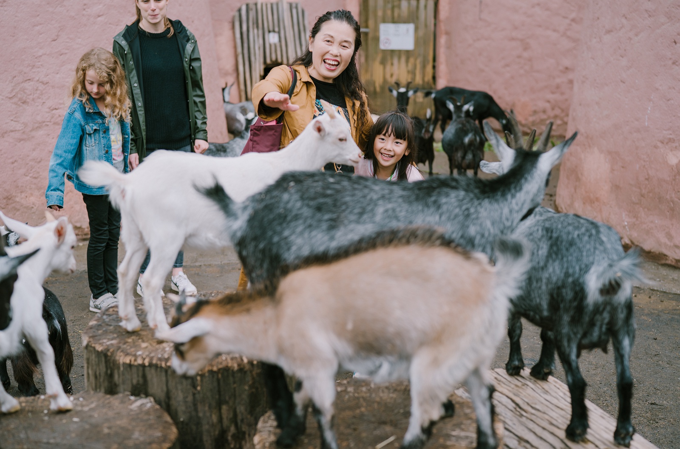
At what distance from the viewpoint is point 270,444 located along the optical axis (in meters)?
2.37

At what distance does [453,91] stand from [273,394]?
8910 millimetres

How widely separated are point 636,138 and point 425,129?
3085 millimetres

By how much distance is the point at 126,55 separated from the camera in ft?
14.5

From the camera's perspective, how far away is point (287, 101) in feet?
9.22

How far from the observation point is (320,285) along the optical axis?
196 cm

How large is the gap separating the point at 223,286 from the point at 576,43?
7.88 meters

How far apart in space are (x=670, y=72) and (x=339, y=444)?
5.32 metres

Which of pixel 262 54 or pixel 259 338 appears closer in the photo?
pixel 259 338

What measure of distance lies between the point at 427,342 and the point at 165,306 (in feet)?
6.89

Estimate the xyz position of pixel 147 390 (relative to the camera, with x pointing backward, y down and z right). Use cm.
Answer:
(-285, 78, -90)

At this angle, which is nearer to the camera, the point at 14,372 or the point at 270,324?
the point at 270,324

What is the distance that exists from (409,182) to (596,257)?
101 centimetres

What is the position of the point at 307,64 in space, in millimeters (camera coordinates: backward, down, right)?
(-3357, -882, -177)

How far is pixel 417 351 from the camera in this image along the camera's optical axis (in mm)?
1910

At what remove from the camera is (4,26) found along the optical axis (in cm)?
620

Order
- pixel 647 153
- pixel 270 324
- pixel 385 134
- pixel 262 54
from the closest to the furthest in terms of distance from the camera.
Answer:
pixel 270 324
pixel 385 134
pixel 647 153
pixel 262 54

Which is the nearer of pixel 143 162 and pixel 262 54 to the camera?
pixel 143 162

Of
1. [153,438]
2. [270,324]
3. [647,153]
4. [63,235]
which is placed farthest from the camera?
[647,153]

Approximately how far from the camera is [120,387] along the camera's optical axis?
291cm

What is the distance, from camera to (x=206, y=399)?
2824 mm

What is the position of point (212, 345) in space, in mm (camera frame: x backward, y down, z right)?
(-2098, 419, -440)

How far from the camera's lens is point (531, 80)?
11039 mm
